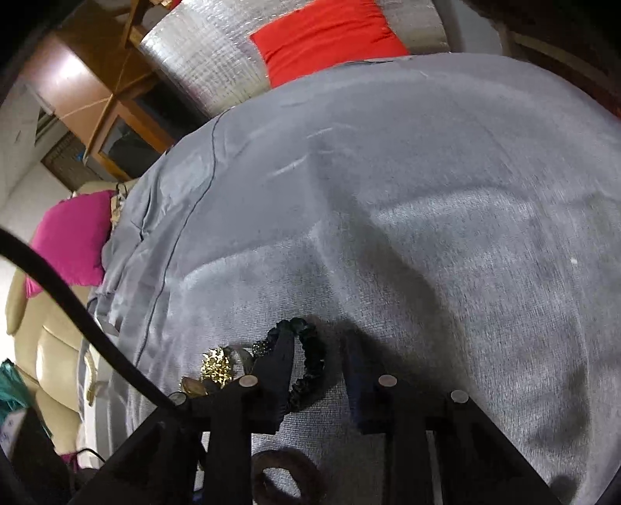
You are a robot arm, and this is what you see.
Question: Check if the point at (166, 141) is closer to camera than the point at (413, 117). Write 1 for yes and 0 for no.
Answer: 0

Question: Check if the point at (201, 420) is closer to camera than the point at (378, 108). Write 1 for yes and 0 for no.
Answer: 1

Question: Check if the point at (262, 447) is closer to camera than the point at (217, 135). Write 1 for yes and 0 for no.
Answer: 1

Question: Tell me the distance from the camera to the point at (290, 321). [cm] Number only.
Answer: 14.0

